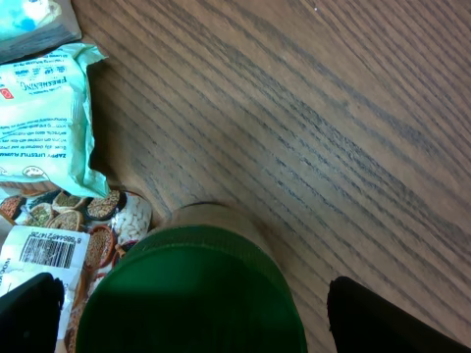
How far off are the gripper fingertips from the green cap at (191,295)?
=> 6 mm
